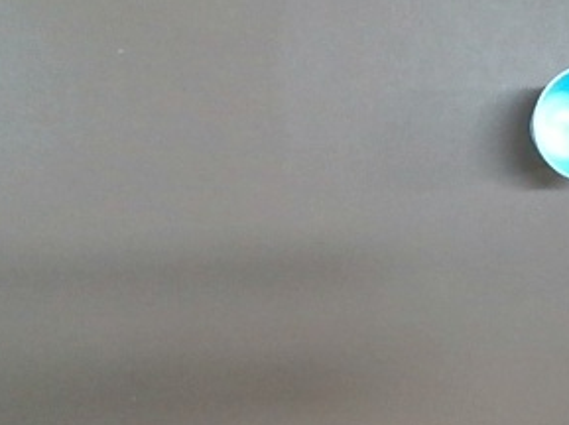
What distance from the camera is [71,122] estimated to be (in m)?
0.630

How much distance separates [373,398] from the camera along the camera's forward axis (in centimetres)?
60.9

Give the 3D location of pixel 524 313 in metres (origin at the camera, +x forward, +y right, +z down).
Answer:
(0.582, 0.190, 0.080)

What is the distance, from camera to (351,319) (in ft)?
1.989

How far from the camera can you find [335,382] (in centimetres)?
61.3

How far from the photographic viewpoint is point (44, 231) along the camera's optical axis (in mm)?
642

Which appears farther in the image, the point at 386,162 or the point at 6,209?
the point at 6,209

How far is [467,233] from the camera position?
58.4 centimetres

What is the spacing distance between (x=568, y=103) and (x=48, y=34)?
0.398 m

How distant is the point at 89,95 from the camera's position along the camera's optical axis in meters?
0.625

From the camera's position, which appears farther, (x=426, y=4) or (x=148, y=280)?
(x=148, y=280)

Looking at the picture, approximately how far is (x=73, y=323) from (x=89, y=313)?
0.016m

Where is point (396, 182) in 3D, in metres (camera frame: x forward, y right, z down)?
(0.590, 0.088, -0.023)

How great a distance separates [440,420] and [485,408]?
1.51 inches

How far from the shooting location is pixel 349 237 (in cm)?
60.1

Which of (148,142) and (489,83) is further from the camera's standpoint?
(148,142)

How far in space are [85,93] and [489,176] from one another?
1.045 feet

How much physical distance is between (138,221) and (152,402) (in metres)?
0.151

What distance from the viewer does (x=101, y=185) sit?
63.1 cm

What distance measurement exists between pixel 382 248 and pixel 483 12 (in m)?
0.194

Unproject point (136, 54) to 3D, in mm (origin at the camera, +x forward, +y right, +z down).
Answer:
(616, -110, -119)
